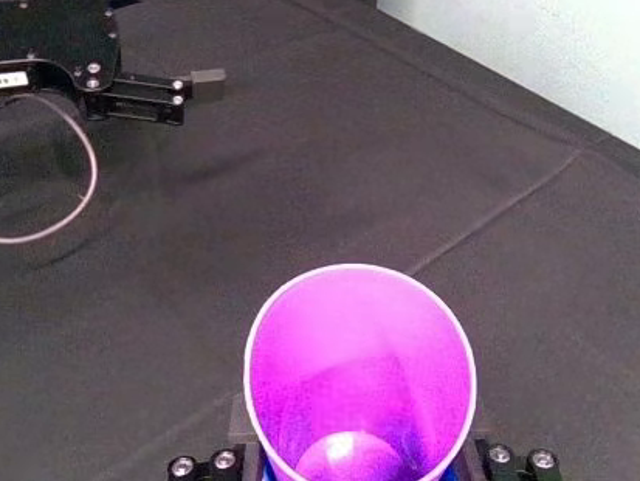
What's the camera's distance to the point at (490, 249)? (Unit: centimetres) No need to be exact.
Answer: ~39cm
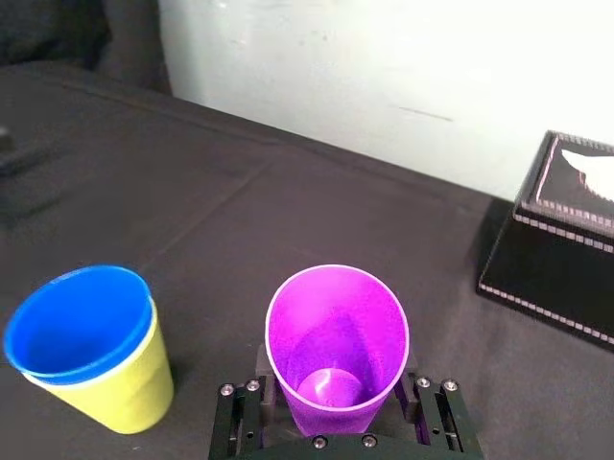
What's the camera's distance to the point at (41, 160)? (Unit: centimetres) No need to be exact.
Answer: ~46cm
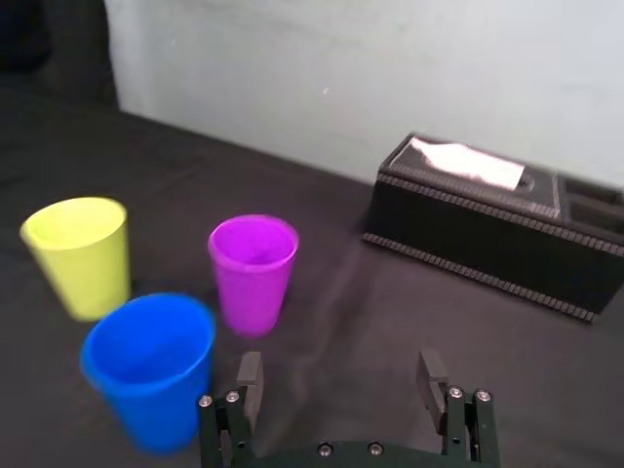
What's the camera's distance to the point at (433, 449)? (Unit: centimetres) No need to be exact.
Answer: ~26cm
